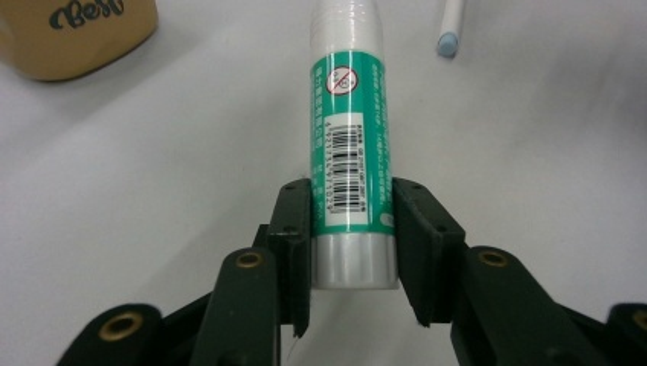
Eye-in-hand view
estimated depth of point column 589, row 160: 0.179 m
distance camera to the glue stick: 0.080 m
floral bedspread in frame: N
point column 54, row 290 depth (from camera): 0.122 m
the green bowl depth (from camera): not in view
